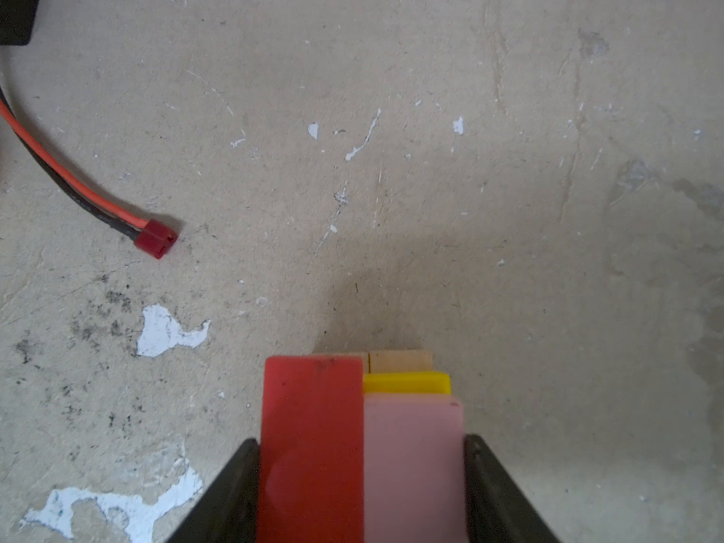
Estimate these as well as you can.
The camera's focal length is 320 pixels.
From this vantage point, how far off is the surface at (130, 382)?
Maybe 134 millimeters.

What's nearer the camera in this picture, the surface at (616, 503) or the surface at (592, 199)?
The surface at (616, 503), by the look of it.

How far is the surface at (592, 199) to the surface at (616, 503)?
Just about 123 millimeters.

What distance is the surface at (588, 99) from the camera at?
About 167 millimeters.

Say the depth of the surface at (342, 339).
It's about 141 millimeters away.

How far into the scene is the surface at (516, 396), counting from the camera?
The surface at (516, 396) sits about 139 millimeters away.

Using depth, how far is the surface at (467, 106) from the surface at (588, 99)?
About 62 millimeters, straight-line.

